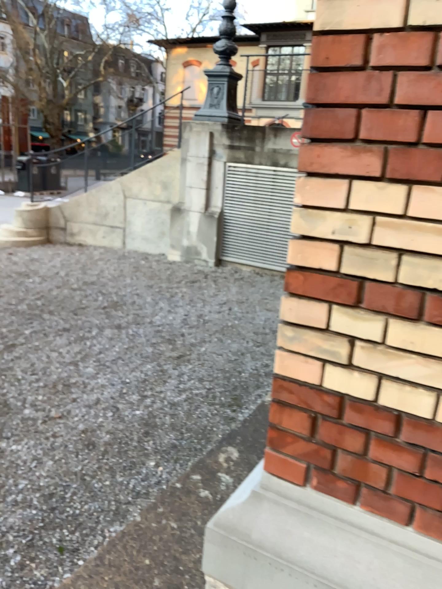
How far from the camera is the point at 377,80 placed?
988mm

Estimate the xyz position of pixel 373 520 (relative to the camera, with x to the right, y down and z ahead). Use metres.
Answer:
(0.37, 0.56, 1.19)

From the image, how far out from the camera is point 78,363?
4.00 m

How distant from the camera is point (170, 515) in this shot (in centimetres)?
236

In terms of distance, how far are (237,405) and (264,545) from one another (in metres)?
2.28

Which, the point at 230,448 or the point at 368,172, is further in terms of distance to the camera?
the point at 230,448

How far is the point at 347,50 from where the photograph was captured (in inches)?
39.4

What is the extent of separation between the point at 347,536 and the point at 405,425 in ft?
1.09

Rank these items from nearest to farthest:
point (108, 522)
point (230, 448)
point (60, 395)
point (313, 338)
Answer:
point (313, 338), point (108, 522), point (230, 448), point (60, 395)

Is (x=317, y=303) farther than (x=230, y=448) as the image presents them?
No

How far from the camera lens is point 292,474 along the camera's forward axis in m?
1.27

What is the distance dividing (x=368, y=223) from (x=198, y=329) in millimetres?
3980

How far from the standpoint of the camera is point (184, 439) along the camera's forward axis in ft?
9.98

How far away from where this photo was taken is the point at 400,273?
3.41 feet

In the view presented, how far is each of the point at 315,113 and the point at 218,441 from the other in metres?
2.38

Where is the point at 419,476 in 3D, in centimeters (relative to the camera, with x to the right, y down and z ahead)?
(45, 43, 111)

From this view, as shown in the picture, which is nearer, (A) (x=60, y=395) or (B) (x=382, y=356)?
(B) (x=382, y=356)

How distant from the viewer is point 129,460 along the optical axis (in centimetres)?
280

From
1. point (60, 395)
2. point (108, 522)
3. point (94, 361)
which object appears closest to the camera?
point (108, 522)

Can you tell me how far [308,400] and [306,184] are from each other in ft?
1.71

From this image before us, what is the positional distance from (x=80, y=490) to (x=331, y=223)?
6.84ft

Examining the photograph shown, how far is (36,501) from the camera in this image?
2418 millimetres

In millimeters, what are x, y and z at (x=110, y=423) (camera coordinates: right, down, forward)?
(-702, 867, 3152)
